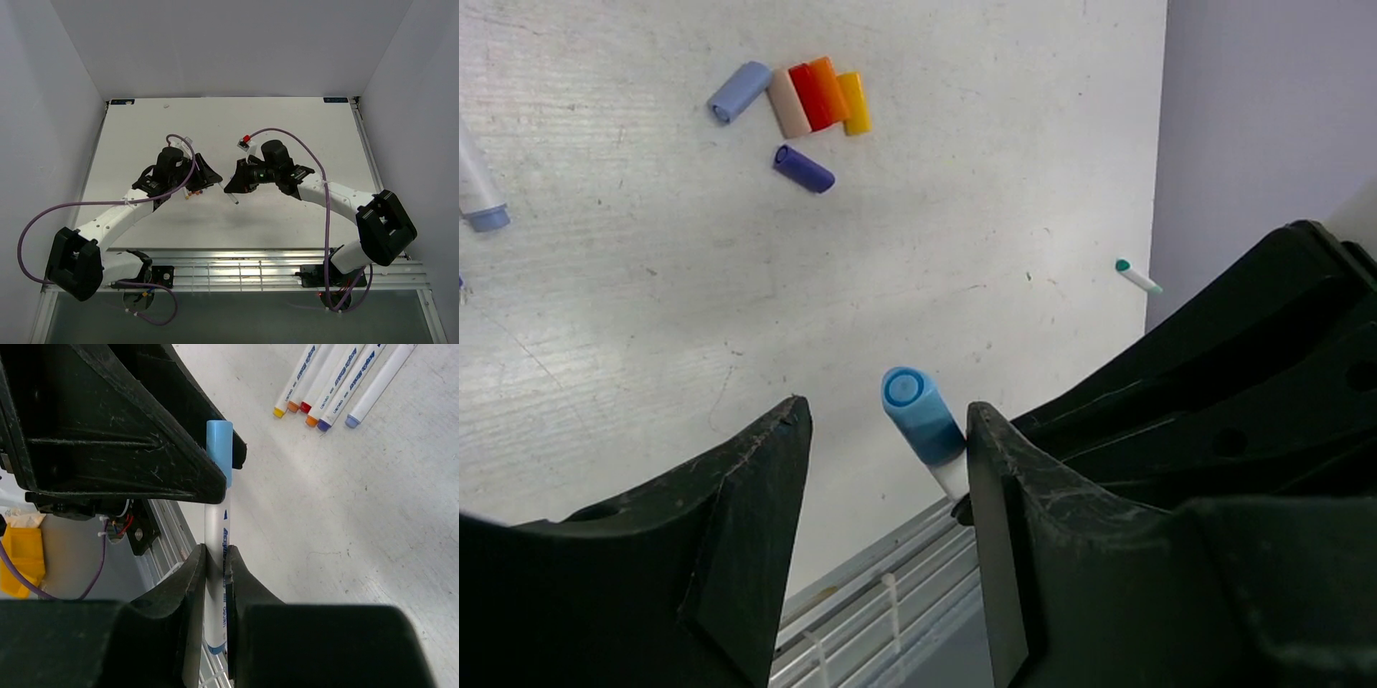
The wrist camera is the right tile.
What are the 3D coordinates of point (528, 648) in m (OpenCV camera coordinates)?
(-0.032, 0.025, 0.047)

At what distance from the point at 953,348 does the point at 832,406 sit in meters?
0.113

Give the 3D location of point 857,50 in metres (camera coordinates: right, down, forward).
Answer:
(-0.027, -0.161, 0.301)

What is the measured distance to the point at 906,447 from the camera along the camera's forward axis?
38.9cm

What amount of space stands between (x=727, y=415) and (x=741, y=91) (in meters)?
0.151

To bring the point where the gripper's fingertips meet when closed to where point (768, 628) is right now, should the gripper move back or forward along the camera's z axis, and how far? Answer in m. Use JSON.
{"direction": "back", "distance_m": 0.039}

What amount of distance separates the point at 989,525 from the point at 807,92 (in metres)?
0.237

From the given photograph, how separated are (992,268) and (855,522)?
210 millimetres

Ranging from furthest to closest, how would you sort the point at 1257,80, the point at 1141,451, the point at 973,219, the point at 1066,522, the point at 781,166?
the point at 1257,80 → the point at 973,219 → the point at 781,166 → the point at 1141,451 → the point at 1066,522

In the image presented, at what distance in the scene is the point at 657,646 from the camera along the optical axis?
0.221ft

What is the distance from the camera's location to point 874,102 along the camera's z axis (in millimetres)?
315

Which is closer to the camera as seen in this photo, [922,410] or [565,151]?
[922,410]

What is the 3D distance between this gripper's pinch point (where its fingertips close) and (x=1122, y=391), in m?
0.070

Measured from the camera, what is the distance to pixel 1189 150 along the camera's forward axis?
2.143 feet

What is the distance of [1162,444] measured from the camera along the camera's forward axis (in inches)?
6.15

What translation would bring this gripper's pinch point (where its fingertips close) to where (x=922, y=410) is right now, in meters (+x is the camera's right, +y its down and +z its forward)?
(0.009, -0.002, -0.017)

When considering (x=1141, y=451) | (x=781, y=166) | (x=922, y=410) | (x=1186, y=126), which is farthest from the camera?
(x=1186, y=126)

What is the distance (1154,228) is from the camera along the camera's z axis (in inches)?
27.65

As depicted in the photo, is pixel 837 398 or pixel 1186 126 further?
pixel 1186 126

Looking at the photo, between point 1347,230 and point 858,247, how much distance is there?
0.229m

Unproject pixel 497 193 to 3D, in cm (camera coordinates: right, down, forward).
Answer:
(-14.3, -5.4, 19.3)

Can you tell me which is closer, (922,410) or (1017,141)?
(922,410)

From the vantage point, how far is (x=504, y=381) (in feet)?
0.680

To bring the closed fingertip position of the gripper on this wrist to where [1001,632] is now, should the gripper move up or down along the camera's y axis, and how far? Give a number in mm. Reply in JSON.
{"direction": "down", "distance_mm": 32}

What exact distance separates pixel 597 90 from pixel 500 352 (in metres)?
0.106

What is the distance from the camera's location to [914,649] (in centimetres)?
44.2

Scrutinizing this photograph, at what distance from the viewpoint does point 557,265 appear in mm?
214
